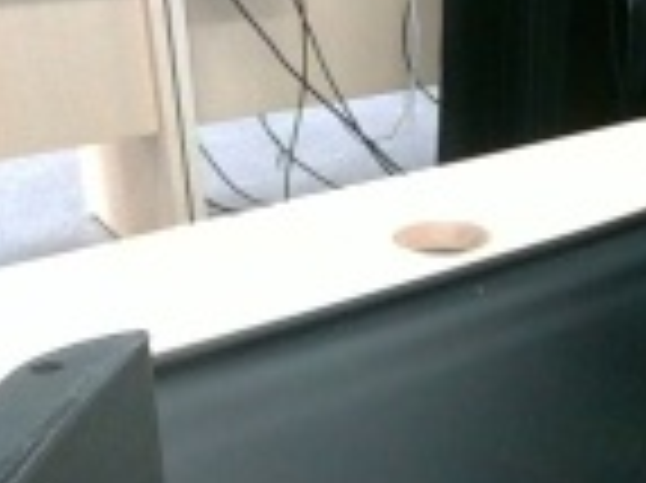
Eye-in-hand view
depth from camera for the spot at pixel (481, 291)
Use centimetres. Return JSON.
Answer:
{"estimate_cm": 34.1}
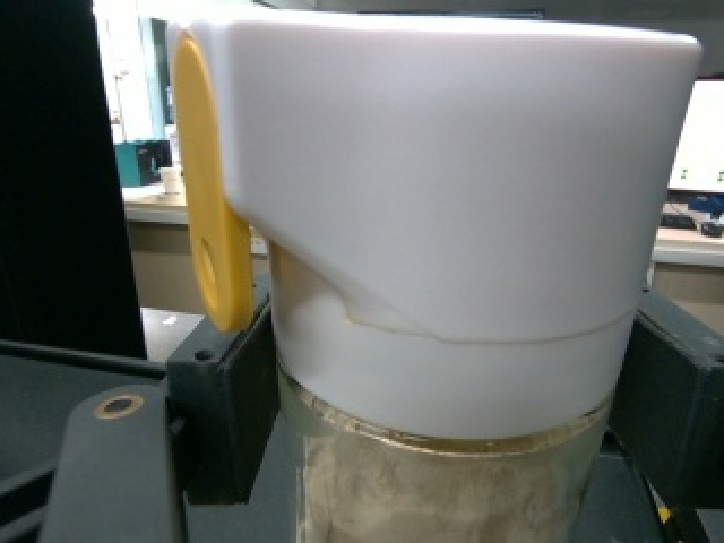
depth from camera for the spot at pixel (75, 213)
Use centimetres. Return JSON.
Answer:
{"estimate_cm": 123.8}
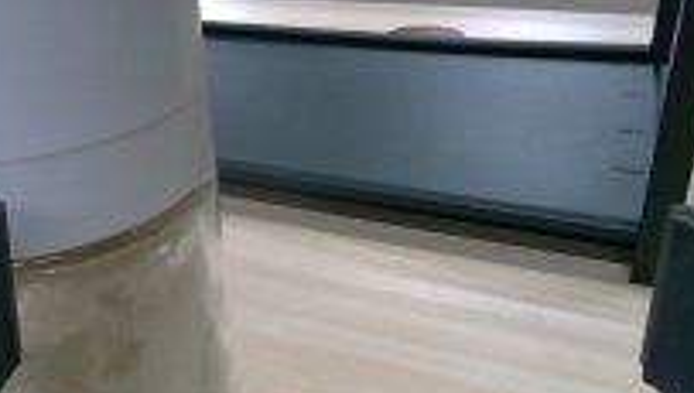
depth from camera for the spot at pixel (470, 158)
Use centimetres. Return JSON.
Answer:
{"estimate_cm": 37.0}
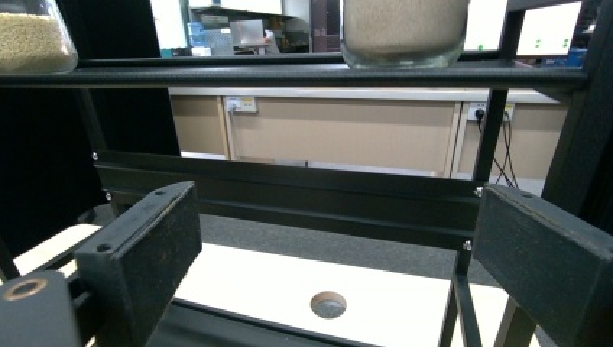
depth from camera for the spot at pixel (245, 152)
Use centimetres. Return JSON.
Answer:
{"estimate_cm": 174.1}
